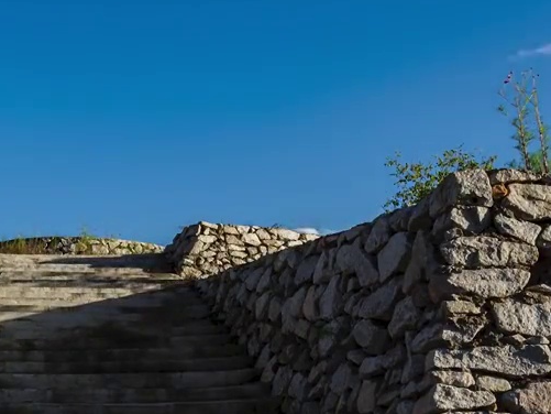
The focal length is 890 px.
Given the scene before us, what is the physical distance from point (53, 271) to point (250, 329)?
13.6ft

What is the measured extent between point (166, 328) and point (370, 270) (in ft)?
12.2

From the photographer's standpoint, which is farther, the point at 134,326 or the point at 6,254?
the point at 6,254

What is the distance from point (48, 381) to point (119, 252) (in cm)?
795

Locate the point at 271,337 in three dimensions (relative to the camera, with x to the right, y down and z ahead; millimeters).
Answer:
(-53, 1220, 8359)

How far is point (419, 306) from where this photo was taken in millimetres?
5903

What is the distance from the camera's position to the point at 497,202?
5.87m

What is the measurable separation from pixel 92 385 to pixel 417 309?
3453 mm

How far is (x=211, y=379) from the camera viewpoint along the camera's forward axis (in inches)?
328

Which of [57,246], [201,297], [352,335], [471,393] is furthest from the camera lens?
[57,246]

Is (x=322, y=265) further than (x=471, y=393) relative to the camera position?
Yes

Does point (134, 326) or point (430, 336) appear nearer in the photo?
point (430, 336)

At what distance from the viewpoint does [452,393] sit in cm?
542

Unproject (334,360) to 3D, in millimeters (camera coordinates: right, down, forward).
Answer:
(434, 1172, 6884)

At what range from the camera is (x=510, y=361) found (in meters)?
5.56

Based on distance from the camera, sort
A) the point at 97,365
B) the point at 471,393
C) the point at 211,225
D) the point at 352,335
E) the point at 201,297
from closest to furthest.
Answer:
the point at 471,393 → the point at 352,335 → the point at 97,365 → the point at 201,297 → the point at 211,225

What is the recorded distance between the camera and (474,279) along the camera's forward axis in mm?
5680

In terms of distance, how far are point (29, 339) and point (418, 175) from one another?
247 inches

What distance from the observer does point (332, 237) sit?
7575 millimetres

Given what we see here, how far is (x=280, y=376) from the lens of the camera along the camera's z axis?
784 cm

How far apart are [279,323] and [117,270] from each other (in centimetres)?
460

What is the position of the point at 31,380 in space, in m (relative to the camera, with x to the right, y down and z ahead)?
(-2.27, 1.62, 8.01)

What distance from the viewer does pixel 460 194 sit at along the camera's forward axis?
5835 mm
